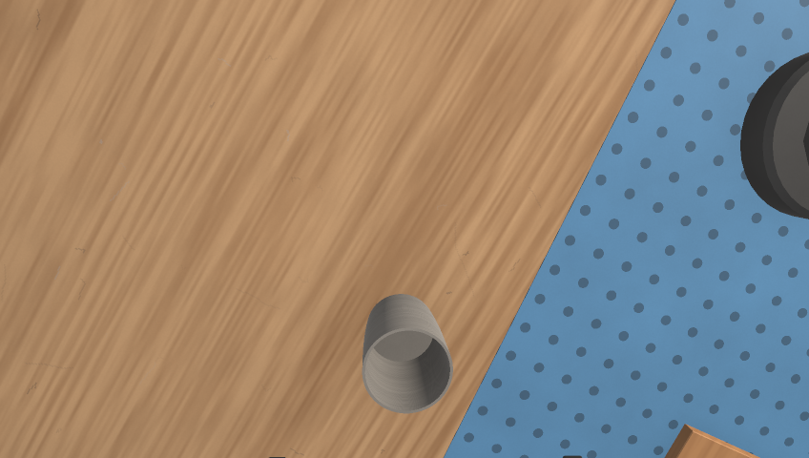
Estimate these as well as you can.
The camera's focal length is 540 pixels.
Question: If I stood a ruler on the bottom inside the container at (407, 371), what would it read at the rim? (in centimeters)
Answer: 5.0

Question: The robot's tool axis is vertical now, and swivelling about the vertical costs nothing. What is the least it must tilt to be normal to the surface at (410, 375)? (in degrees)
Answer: 88

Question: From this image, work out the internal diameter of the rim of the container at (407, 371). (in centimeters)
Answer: 3.8

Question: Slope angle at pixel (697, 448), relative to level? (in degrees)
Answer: 0

